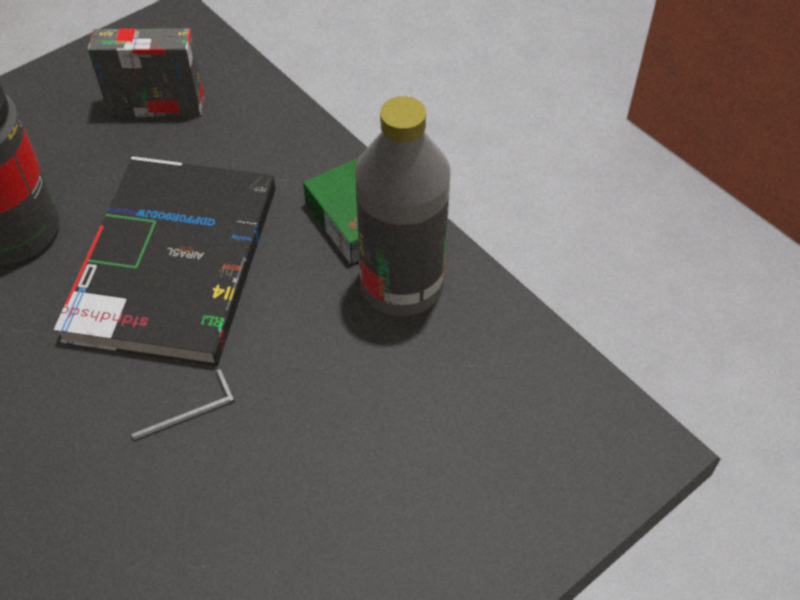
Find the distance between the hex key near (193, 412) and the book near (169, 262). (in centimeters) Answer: 13.1 centimeters.
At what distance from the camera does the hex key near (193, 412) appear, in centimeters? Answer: 72.8 centimeters.
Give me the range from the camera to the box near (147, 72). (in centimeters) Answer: 87.0 centimeters.
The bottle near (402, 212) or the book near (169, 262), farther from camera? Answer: The book.
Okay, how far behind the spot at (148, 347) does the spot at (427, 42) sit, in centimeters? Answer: 127.9 centimeters.
